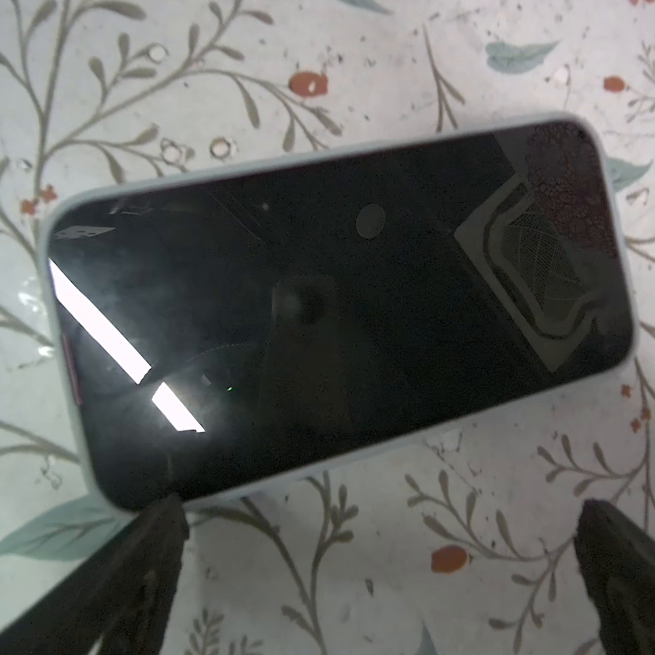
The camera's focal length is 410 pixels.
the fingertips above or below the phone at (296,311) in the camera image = below
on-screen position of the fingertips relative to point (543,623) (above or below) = above
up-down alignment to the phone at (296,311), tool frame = 3.4 centimetres up
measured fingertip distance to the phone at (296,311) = 5.2 centimetres
